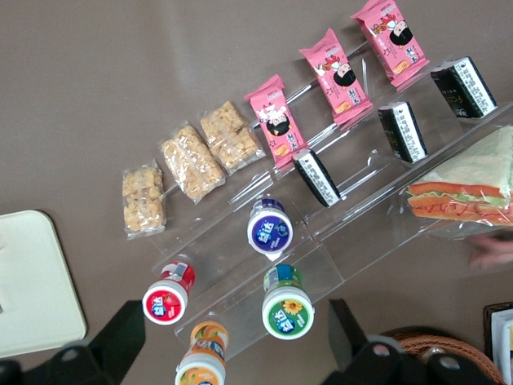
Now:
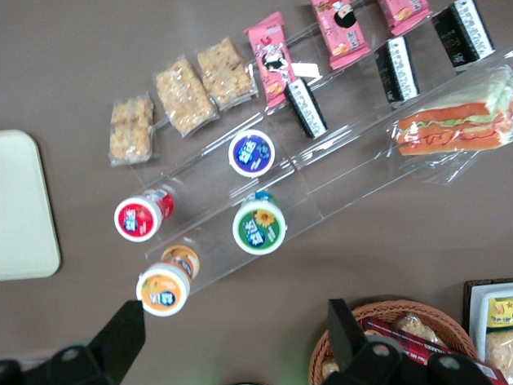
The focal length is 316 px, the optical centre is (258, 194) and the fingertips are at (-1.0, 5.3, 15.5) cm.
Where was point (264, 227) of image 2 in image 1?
[293, 314]
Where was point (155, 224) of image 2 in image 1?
[182, 307]
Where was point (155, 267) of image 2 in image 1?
[191, 360]
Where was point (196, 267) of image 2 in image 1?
[226, 341]
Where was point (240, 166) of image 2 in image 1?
[260, 246]
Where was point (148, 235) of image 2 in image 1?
[176, 318]
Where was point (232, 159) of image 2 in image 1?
[252, 239]
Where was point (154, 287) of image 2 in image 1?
[192, 379]
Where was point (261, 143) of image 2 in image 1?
[278, 223]
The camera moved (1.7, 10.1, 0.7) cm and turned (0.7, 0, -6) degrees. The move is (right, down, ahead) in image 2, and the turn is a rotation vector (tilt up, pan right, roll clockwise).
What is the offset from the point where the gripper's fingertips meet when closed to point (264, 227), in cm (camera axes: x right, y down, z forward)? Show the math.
Same point in image 1: (293, 314)
Lens distortion: small
Corrected for the turn = (293, 314) rotated by (-0.7, 0, 6) degrees = (280, 321)
Shift in y = 321 - 227 = 94 px
Pixels from centre = 321 - 194 = 127 px
Depth = (focal length * move down - pixels from centre * move ahead) / shift = (316 * 10.1 - 127 * 0.7) / 94 = (3191.6 - 88.9) / 94 = 3102.7 / 94 = 33.0 cm
Right of the camera = (x - centre x) * depth / focal length = (264 - 258) * 33.0 / 316 = 0.6 cm
Down from the camera = (y - centre y) * depth / focal length = (227 - 194) * 33.0 / 316 = 3.4 cm
From the fingertips = (right, down, depth) - fingertips = (0.6, 3.4, 33.0) - (-1.0, 5.3, 15.5) = (1.6, -1.9, 17.5) cm
If I closed now, would that point be between the fingertips? no
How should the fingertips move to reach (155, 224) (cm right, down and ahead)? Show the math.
Same point in image 1: (182, 307)
Lens distortion: small
Corrected for the turn = (182, 307) rotated by (-0.7, 0, 6) degrees = (170, 303)
Shift in y = 303 - 224 = 79 px
Pixels from centre = 303 - 194 = 109 px
Depth = (focal length * move down - pixels from centre * move ahead) / shift = (316 * 10.1 - 109 * 0.7) / 79 = (3191.6 - 76.3) / 79 = 3115.3 / 79 = 39.4 cm
Right of the camera: about -13.0 cm
Down from the camera: about 3.8 cm
From the fingertips = (right, down, depth) - fingertips = (-13.0, 3.8, 39.4) - (-1.0, 5.3, 15.5) = (-12.0, -1.5, 23.9) cm
If I closed now, would that point be between the fingertips? no
